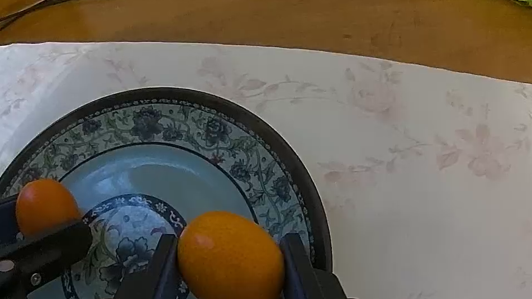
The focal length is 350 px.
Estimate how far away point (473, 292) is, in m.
0.112
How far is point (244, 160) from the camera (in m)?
0.157
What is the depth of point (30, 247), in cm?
11.1
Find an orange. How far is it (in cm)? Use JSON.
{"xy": [229, 260], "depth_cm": 9.9}
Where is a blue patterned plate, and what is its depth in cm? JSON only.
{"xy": [148, 159], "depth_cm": 17.2}
